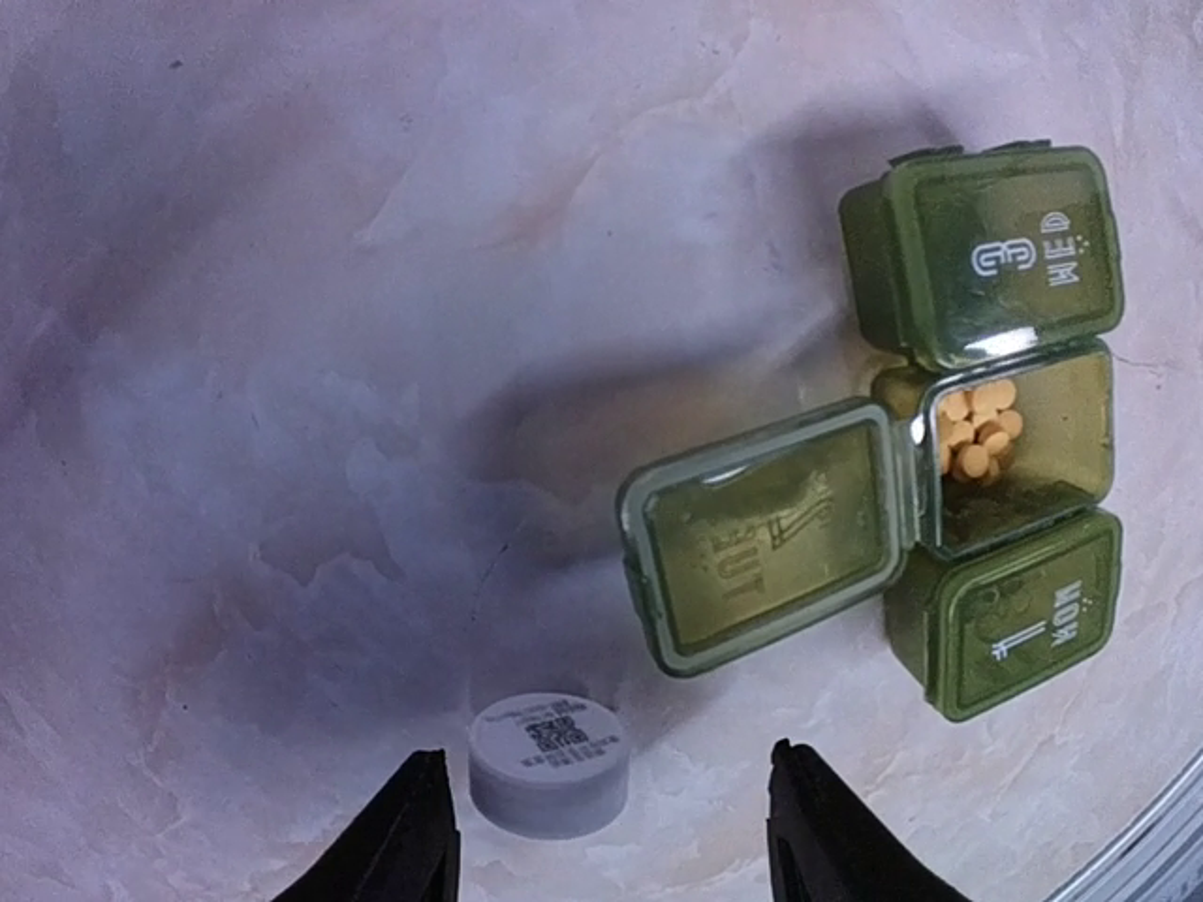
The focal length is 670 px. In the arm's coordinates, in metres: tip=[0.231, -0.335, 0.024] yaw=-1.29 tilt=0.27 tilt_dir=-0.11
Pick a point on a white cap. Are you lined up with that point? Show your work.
White cap: pixel (549, 769)
Going straight down, the gripper lands at: (611, 780)
Offset right in the picture: about -0.010 m
Offset up in the picture: about 0.006 m
Picture right, in the arm's axes = (cos(yaw), sin(yaw)) = (cos(-1.29), sin(-1.29)) = (0.277, -0.961)
Picture up, in the arm's axes = (-sin(yaw), cos(yaw)) = (0.961, 0.277)
Move = offset right * picture right + offset up * picture up = -0.010 * (0.277, -0.961) + 0.006 * (0.961, 0.277) = (0.003, 0.011) m
New position = tip + move = (0.231, -0.335) + (0.003, 0.011) = (0.234, -0.324) m
Distance to move = sqrt(0.003^2 + 0.011^2) = 0.011 m
Lined up (within 0.02 m)? 0.011 < 0.02, so yes
